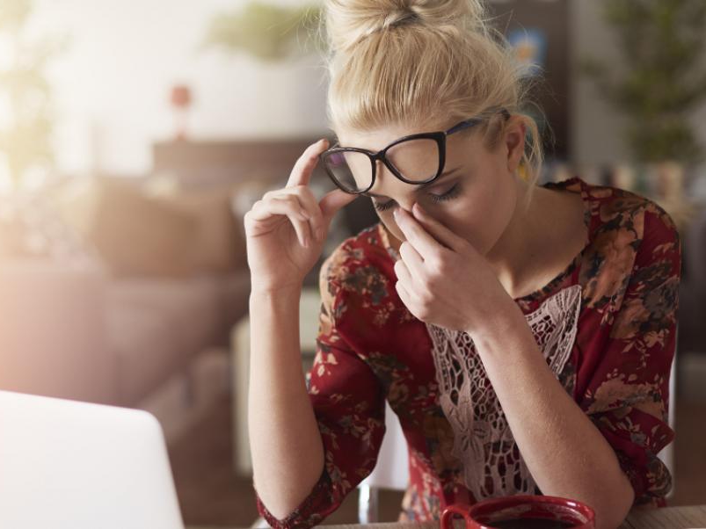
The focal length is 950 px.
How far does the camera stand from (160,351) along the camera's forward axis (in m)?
3.23

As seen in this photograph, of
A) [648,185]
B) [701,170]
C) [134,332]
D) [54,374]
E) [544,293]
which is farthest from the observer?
[701,170]

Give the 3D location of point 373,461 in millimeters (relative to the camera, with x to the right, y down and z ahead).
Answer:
(24, 232, 1118)

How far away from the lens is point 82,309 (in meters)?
2.40

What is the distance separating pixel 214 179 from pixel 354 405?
3878 mm

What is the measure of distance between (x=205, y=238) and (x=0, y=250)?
4.25 feet

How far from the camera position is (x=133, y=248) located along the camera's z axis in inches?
159

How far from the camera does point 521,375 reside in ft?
2.98

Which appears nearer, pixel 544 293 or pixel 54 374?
pixel 544 293

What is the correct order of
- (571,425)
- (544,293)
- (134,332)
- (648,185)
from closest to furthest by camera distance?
(571,425) → (544,293) → (134,332) → (648,185)

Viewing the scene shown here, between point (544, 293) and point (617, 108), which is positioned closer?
point (544, 293)

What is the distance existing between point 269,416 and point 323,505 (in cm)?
12

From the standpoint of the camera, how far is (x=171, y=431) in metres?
3.37

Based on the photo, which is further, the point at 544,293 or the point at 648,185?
the point at 648,185

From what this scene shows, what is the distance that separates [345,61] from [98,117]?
6.23 meters

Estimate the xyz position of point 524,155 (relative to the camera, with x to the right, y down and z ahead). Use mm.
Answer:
(209, -134, 1158)

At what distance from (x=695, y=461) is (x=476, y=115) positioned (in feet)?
7.29

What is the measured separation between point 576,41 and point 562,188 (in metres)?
5.47

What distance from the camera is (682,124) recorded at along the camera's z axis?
5.72 meters

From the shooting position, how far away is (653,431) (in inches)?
39.7

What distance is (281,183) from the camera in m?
4.89

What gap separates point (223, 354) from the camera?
447 centimetres

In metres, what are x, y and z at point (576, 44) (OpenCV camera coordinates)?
(1.51, -1.49, 6.40)
